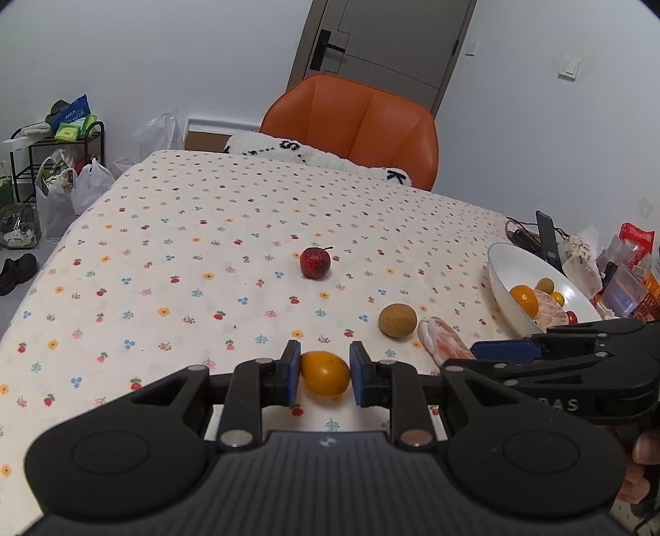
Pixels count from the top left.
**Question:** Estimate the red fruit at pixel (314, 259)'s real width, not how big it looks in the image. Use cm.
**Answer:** A gripper closing on the red fruit at pixel (314, 259) needs an opening of about 2.5 centimeters.

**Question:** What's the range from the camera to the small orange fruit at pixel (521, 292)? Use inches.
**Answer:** The camera is separated from the small orange fruit at pixel (521, 292) by 10.1 inches.

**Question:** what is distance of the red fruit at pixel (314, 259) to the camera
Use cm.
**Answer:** Seen from the camera, the red fruit at pixel (314, 259) lies at a depth of 24.2 centimeters.

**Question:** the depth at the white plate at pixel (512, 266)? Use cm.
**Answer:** The camera is separated from the white plate at pixel (512, 266) by 33.9 centimeters.

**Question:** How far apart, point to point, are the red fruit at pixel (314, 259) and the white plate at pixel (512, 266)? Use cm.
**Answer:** The vector from the red fruit at pixel (314, 259) to the white plate at pixel (512, 266) has a length of 26.2 centimeters.

